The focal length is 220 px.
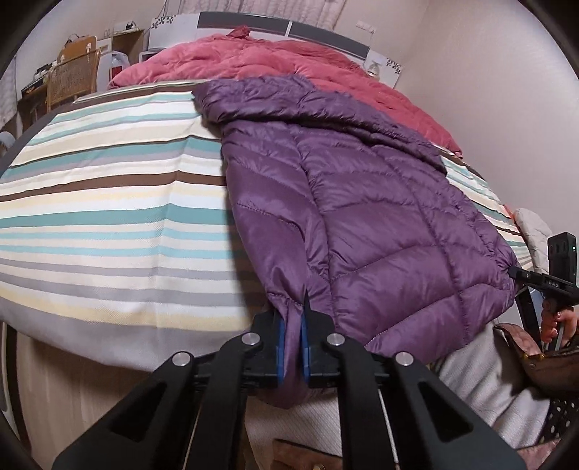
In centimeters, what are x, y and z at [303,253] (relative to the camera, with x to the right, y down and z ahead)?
(0.9, 0.6, 13.4)

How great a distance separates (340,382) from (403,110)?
1.138 meters

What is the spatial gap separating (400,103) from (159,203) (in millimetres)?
1210

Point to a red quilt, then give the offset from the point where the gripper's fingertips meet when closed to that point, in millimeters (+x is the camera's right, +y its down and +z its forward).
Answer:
(290, 61), offset (10, -755, 533)

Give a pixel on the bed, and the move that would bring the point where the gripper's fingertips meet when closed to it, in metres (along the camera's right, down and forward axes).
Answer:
[109, 217], offset (-0.155, -0.057, 0.016)

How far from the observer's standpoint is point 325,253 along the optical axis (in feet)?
0.487

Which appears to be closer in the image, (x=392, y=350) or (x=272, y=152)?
(x=392, y=350)

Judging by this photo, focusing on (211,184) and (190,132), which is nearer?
(211,184)

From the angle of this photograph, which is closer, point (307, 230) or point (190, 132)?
point (307, 230)

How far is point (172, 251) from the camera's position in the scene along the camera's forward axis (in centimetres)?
14.3

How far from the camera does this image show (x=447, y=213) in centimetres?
23.6

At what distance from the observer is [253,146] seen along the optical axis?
21.4 centimetres

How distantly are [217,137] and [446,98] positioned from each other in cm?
229.8

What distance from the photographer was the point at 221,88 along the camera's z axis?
10.45 inches

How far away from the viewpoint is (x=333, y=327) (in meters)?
0.086

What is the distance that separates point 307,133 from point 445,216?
20.9cm

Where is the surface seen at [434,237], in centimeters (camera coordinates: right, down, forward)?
(15.5, -0.6, 19.8)

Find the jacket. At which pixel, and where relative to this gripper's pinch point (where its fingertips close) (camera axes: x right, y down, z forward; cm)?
(362, 217), offset (6.4, -5.7, 5.1)

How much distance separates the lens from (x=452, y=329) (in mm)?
136

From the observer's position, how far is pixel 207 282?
13.6cm
